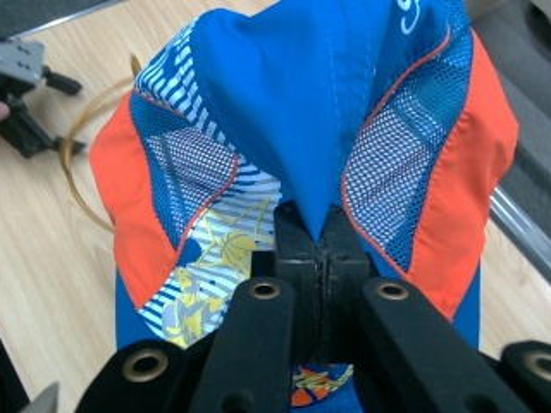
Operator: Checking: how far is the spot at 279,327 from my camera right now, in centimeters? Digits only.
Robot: 6.1
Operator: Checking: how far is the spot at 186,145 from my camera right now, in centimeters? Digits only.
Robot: 12.1
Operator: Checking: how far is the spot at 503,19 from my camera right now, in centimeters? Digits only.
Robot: 162.1
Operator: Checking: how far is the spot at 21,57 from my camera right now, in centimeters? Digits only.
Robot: 39.3
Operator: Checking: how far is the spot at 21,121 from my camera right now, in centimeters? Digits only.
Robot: 42.7
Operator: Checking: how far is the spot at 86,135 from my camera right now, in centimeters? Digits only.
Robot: 50.6
